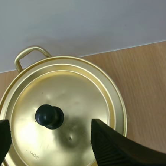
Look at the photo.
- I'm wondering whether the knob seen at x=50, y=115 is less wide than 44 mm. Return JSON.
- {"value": true}
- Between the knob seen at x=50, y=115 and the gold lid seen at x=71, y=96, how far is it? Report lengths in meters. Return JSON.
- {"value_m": 0.044}
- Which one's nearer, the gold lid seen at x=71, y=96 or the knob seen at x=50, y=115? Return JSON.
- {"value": "knob"}
